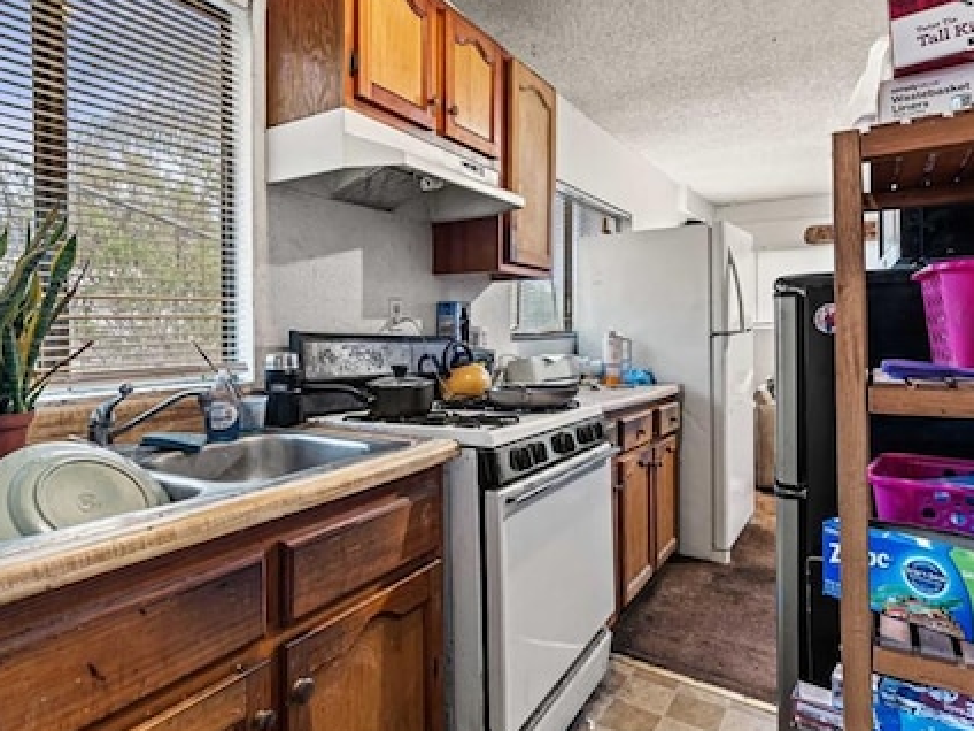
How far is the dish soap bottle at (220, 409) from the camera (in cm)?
145.5
